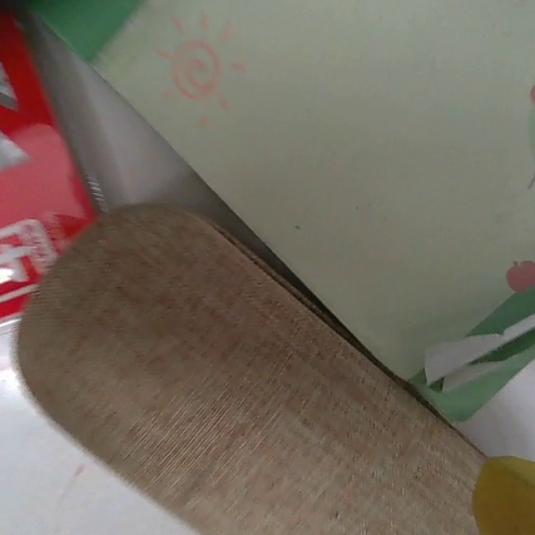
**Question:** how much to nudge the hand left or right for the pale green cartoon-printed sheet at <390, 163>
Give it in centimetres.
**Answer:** Right: 3.6 cm

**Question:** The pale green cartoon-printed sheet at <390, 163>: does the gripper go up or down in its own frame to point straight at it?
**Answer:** Up

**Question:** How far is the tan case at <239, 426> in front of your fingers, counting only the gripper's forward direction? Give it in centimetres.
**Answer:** 1.6 cm

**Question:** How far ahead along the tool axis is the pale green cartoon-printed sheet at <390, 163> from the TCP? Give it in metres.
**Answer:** 0.046 m

